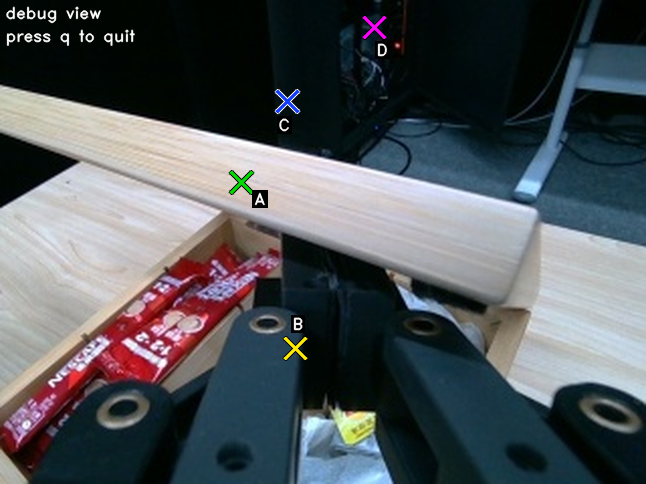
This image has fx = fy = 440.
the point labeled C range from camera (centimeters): 161.2
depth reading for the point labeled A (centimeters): 8.2
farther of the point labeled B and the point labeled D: point labeled D
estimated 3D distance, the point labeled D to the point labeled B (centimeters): 186.4
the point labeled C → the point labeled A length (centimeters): 161.5
